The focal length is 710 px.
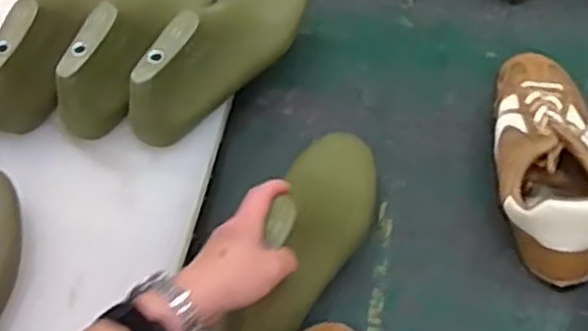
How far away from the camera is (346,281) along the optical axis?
2.220 feet

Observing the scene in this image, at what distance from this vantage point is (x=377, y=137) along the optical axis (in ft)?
2.569

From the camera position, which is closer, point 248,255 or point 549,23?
point 248,255

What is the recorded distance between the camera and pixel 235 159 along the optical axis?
74.6 cm

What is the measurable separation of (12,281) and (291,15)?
39.6 centimetres

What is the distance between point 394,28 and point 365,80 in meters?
0.091

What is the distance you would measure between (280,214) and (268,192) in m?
0.021

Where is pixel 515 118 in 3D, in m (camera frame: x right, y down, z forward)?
(0.215, -0.046, 0.739)

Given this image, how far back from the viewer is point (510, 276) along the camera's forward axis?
701 mm

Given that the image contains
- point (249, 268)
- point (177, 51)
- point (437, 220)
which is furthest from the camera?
point (437, 220)

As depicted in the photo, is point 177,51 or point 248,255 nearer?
point 248,255

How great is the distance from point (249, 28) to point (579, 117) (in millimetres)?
337

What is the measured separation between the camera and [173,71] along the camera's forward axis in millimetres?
661

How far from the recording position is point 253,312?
1.843 ft

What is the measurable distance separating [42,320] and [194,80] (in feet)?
0.854

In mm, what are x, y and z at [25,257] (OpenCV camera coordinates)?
(-242, 83, 623)

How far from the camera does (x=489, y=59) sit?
0.852 meters

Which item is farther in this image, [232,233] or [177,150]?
[177,150]

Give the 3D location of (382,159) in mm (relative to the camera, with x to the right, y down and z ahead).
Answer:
(91, -6, 770)

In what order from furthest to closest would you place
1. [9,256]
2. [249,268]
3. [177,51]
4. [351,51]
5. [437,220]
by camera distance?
[351,51], [437,220], [177,51], [9,256], [249,268]

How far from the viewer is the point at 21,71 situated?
0.671 m

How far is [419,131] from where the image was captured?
79.0 cm

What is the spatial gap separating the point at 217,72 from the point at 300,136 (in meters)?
0.128
